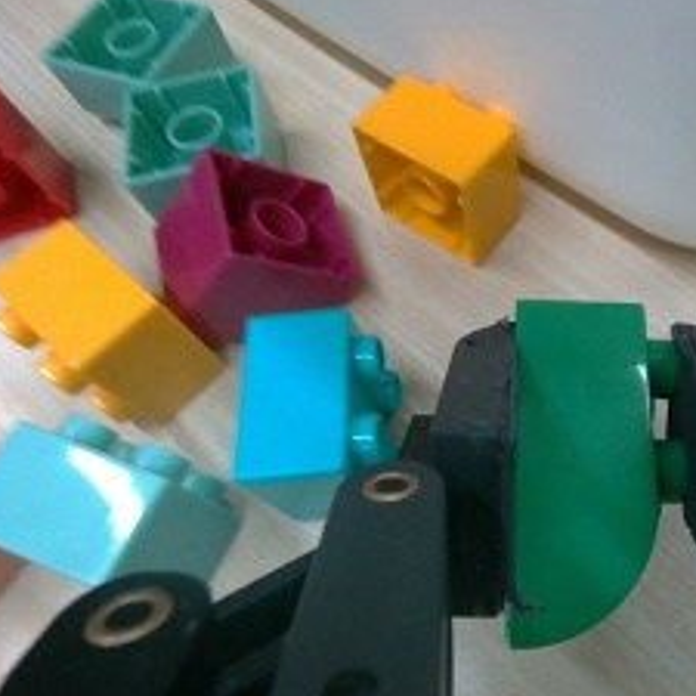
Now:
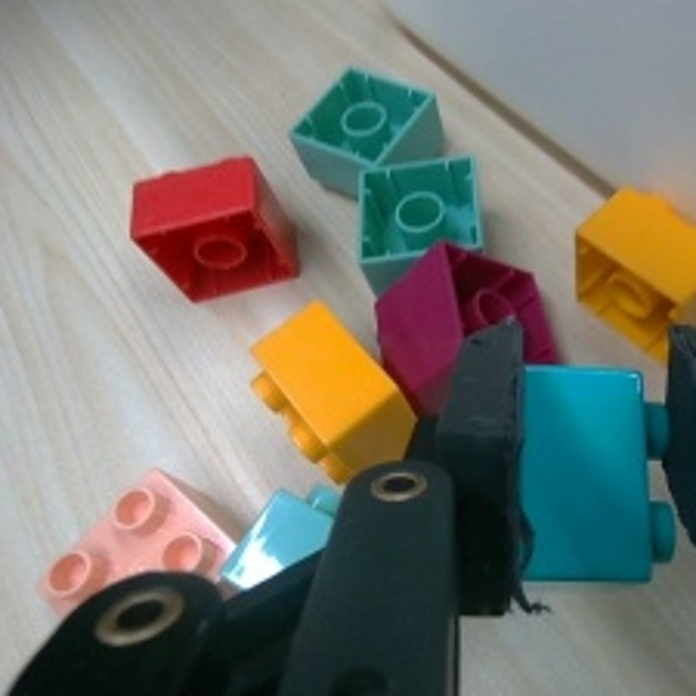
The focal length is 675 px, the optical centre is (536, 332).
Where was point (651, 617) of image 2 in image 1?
hidden
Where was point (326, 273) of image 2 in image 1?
[107, 208]
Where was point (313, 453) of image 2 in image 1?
[69, 384]
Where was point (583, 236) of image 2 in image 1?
[365, 132]
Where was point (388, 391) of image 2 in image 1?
[146, 306]
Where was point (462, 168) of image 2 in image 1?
[240, 78]
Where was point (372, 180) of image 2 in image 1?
[141, 99]
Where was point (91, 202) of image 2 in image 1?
out of view
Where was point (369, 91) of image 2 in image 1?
[138, 8]
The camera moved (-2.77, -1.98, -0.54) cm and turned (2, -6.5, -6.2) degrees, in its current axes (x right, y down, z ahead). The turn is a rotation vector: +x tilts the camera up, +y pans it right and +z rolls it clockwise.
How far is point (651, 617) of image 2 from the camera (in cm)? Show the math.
In image 1: hidden, so can't triangulate
Depth ≈ 14.4 cm
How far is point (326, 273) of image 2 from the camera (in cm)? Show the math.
In image 1: (107, 208)
Lens distortion: small
Corrected for the turn = (107, 208) rotated by (-2, 6.5, 6.2) degrees = (223, 200)
Parallax in x = 223 - 326 = -103 px
Pixels from centre = 223 - 536 = -313 px
Depth = (focal length * move right - pixels from centre * move ahead) / parallax = (675 * (-2.77) - (-313) * (-0.54)) / (-103) = (-1869.75 - 169.02) / (-103) = -2038.77 / (-103) = 19.8 cm
